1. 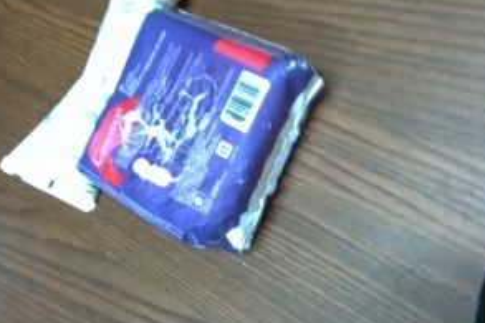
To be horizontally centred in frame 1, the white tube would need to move right.
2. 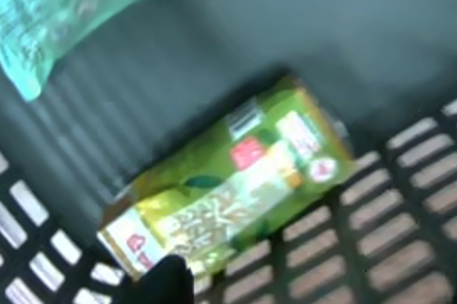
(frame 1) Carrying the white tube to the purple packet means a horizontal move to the right in the frame.
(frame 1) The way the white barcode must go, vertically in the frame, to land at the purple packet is down.
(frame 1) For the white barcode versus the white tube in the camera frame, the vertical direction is up.
